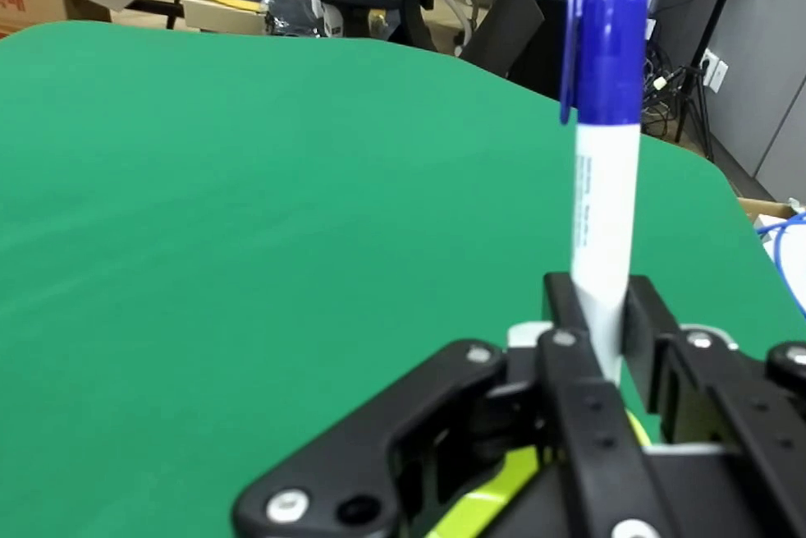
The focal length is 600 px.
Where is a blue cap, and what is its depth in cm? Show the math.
Position in the image: (604, 58)
Edge pixels: (565, 39), (645, 43)
Apparent size = sqrt((645 - 565)^2 + (43 - 39)^2) = 80 px
Physical size ≈ 1.9 cm
Depth = focal length * physical size / apparent size = 600 * 1.9 / 80 = 14.2 cm
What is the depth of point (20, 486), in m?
0.239
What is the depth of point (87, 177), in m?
0.404
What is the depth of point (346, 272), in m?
0.380
